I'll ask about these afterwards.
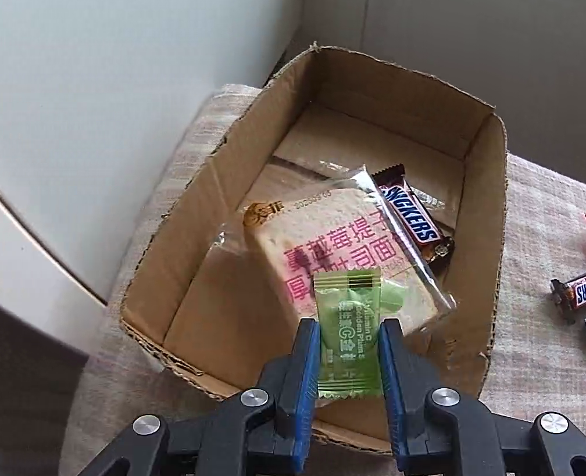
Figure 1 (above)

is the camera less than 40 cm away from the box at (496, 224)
yes
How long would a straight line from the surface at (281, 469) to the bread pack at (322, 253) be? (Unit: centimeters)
Estimated: 13.4 cm.
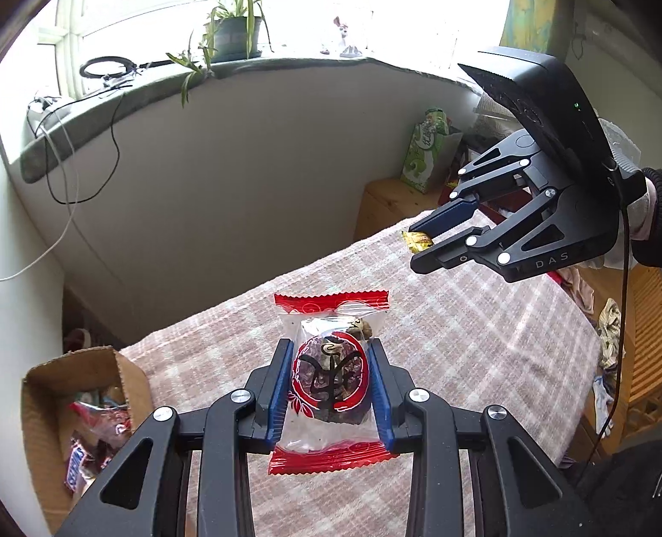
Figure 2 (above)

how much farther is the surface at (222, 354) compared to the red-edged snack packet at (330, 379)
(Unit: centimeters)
About 12.6 cm.
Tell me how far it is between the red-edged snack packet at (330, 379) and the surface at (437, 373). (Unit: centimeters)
That's roughly 18.7 cm.
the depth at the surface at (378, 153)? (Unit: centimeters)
Roughly 81.9 cm from the viewpoint.
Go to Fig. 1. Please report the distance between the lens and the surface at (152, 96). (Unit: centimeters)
Estimated at 23.5 cm.
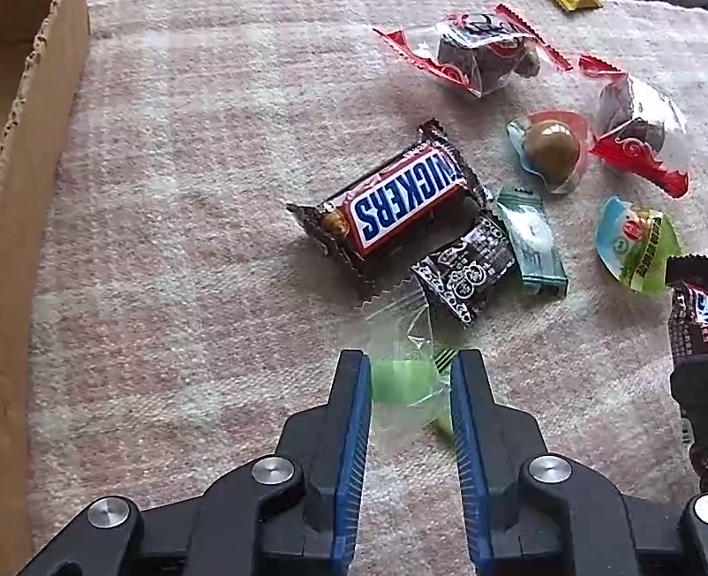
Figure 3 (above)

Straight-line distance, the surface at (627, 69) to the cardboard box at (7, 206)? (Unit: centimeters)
It's about 31.7 cm.
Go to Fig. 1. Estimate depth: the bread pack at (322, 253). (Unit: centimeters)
19.2 cm, roughly.
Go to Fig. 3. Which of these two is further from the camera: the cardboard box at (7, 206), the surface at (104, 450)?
The surface at (104, 450) is deeper.
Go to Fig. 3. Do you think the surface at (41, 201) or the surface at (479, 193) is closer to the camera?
That's the surface at (41, 201).
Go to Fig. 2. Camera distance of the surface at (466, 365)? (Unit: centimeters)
Approximately 24.3 cm.
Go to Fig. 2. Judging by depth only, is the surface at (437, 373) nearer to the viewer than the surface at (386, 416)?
no
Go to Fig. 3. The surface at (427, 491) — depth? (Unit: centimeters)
It's roughly 16.4 cm from the lens.
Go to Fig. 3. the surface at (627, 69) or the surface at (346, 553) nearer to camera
The nearer one is the surface at (346, 553).
